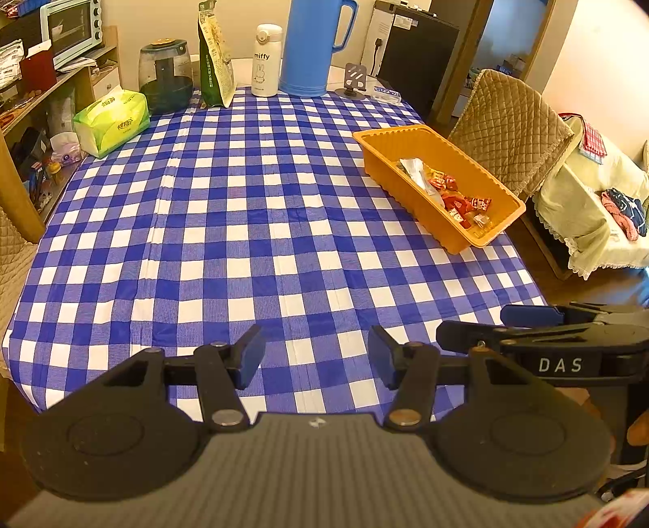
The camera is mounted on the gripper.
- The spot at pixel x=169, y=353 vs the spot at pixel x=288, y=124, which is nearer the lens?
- That's the spot at pixel x=169, y=353.
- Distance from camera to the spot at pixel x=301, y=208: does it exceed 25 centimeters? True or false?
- true
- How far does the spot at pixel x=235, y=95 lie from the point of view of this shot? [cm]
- Close to 66.1 centimeters.
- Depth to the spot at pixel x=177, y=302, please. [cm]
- Looks like 30.8 centimeters.
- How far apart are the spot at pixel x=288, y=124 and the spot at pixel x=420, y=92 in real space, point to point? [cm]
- Around 86.6 centimeters, point to point.
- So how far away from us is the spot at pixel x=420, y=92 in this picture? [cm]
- It's 113.1 centimeters away.
